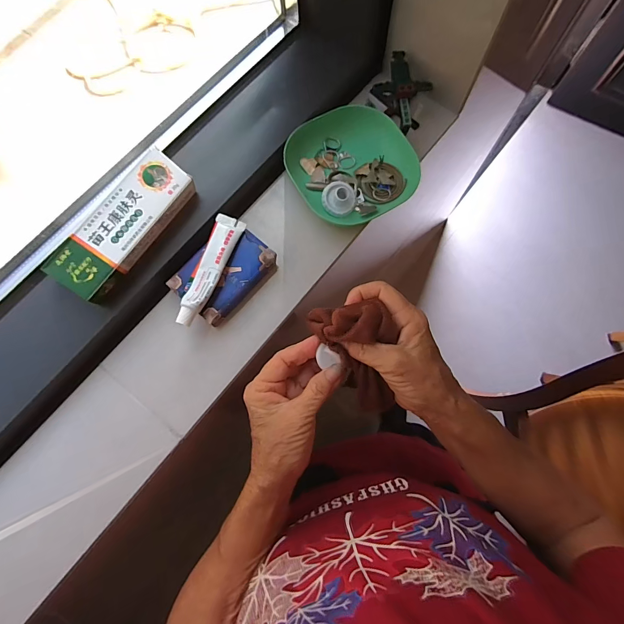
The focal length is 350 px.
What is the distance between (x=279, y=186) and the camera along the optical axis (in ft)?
1.40

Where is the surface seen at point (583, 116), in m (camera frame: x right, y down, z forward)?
(1.128, -0.813, 1.461)

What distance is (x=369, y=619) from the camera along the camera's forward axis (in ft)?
0.69

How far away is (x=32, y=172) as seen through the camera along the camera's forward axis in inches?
73.06

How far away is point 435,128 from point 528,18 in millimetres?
1536

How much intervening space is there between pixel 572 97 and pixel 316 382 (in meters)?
1.81

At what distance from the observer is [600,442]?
0.78 meters

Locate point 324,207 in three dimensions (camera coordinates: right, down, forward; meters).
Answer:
(0.013, -0.109, 0.367)

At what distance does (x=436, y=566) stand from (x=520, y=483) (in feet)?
0.38

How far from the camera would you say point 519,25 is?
1420 mm

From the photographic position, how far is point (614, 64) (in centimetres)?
128.2

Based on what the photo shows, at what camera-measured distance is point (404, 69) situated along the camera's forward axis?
0.37 m

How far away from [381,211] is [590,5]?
157.5cm

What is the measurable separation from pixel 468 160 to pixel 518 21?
53.1 cm

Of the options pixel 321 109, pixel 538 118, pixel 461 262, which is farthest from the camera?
pixel 538 118

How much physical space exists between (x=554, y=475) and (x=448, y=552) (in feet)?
0.42

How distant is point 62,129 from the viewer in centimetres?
192.7

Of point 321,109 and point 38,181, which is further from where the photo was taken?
point 38,181

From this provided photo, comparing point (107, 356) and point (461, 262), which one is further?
point (461, 262)

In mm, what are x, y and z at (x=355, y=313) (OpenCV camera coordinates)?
(34, 1, 280)

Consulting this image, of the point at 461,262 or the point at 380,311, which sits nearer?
the point at 380,311

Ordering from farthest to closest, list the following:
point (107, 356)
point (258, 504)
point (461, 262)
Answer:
point (461, 262) → point (107, 356) → point (258, 504)

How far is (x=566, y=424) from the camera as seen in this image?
794 mm
